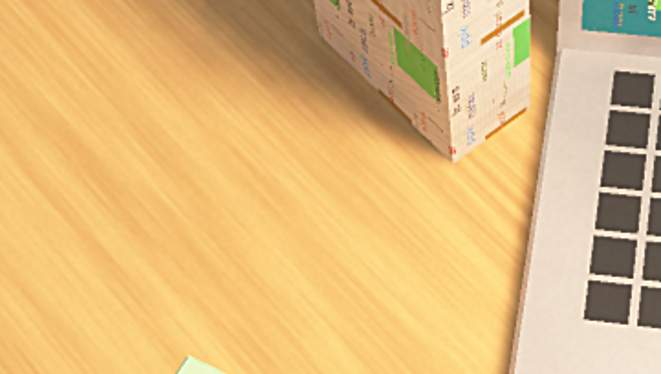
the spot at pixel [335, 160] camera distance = 68.0 centimetres
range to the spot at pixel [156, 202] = 67.8 centimetres
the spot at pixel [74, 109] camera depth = 70.7 centimetres
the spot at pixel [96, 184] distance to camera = 68.5 centimetres
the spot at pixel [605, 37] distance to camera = 67.7 centimetres
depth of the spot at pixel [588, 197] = 64.5 centimetres
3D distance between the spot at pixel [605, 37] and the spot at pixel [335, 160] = 11.7 centimetres
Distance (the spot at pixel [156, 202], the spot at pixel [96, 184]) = 2.7 centimetres
